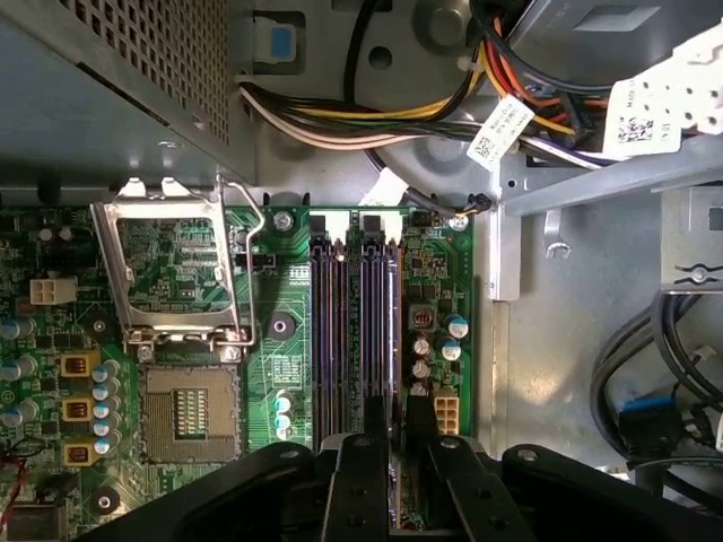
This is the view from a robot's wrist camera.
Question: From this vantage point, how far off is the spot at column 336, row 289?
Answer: 17.9 centimetres

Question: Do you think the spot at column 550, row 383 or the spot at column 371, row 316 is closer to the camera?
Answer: the spot at column 371, row 316

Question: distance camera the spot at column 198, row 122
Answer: 12.2 centimetres

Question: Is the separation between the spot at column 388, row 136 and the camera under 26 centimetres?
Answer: yes

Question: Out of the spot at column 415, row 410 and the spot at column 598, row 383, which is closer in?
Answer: the spot at column 415, row 410

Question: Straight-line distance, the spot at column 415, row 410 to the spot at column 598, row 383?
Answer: 10.5 centimetres

